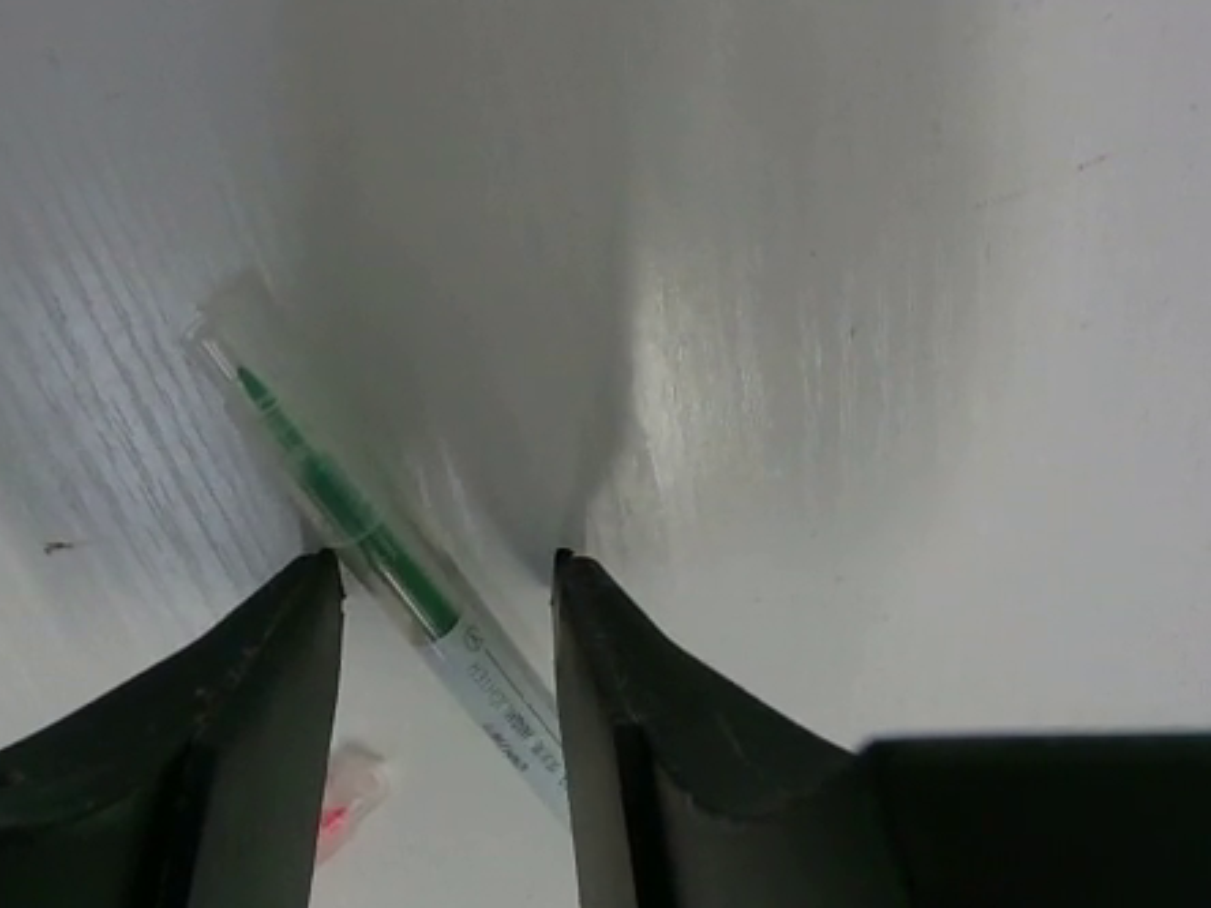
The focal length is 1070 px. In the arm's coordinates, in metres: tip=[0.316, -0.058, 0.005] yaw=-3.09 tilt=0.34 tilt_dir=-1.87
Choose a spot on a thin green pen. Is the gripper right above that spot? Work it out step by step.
Thin green pen: pixel (323, 492)
Where the gripper would land: (441, 572)
Gap right in the picture ≈ -0.015 m
Gap up in the picture ≈ 0.015 m
Picture right, in the arm's axes = (cos(yaw), sin(yaw)) = (cos(-3.09), sin(-3.09)) = (-0.999, -0.052)
Picture up, in the arm's axes = (-sin(yaw), cos(yaw)) = (0.052, -0.999)
Move = gap right · picture right + gap up · picture up = -0.015 · (-0.999, -0.052) + 0.015 · (0.052, -0.999) = (0.016, -0.014) m
New position = tip + move = (0.316, -0.058) + (0.016, -0.014) = (0.332, -0.072) m
Distance to move = √(0.016² + (-0.014)²) = 0.021 m
Lined up (within 0.02 m)? 0.021 ≥ 0.02, so no
